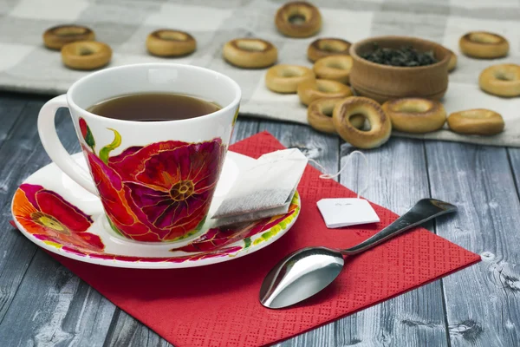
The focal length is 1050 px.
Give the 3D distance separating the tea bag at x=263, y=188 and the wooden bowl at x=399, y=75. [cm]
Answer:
25.2 centimeters.
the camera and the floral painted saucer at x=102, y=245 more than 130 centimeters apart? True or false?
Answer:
False.
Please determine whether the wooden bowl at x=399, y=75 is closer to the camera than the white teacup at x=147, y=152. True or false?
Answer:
False.
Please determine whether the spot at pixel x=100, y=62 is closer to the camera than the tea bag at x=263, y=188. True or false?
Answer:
False.
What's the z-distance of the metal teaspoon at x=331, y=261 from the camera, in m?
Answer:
0.547 meters.
